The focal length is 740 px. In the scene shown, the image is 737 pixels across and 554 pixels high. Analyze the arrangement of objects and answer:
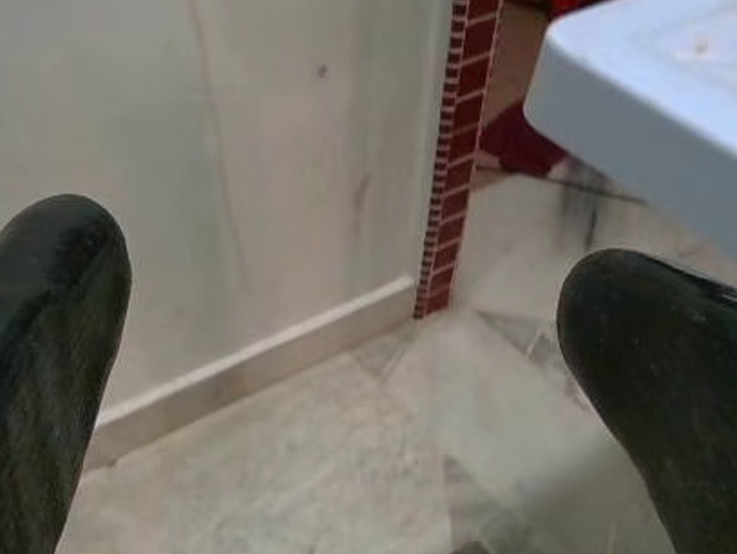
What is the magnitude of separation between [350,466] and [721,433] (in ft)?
3.051

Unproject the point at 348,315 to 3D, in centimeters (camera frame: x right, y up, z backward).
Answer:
(-3.0, -5.4, -105.4)

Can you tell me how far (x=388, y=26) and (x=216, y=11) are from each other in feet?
0.679

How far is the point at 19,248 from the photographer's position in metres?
0.082

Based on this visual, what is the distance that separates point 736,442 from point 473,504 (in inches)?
36.22

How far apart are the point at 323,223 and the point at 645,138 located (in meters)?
0.642

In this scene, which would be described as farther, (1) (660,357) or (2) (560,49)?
(2) (560,49)

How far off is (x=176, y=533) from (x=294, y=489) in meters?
0.152

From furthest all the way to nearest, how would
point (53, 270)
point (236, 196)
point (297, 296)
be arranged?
point (297, 296), point (236, 196), point (53, 270)

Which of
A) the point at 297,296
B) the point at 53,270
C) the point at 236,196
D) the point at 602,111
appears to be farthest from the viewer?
the point at 297,296

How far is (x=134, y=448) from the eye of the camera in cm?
96.7

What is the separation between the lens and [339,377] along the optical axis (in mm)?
1070

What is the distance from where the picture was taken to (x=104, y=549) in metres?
0.886

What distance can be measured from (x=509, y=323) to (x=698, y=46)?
85.2 centimetres

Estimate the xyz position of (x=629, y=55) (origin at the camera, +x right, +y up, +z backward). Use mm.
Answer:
(109, 94, -314)

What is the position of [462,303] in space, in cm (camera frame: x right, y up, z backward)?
(14.5, -3.9, -117.9)

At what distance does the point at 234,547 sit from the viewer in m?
0.897

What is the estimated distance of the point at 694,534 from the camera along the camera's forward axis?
0.083 m

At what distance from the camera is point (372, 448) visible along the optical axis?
99.7 centimetres

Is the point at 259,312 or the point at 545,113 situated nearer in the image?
the point at 545,113

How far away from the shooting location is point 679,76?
0.996ft

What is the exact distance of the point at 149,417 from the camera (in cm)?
94.9
